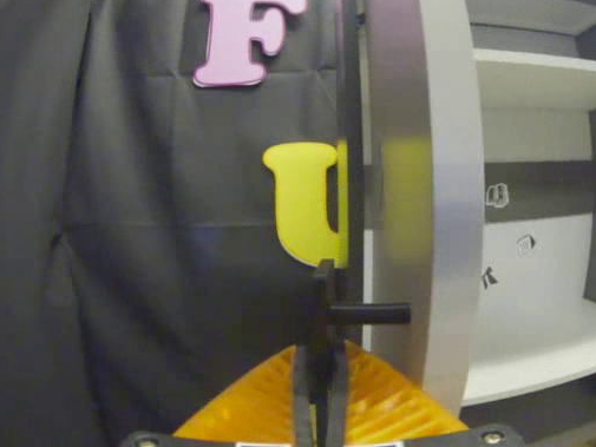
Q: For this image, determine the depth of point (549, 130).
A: Approximately 0.200 m
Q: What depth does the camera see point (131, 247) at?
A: Approximately 0.253 m
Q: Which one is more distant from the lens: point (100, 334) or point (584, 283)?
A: Point (100, 334)
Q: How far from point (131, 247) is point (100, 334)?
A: Approximately 0.105 m
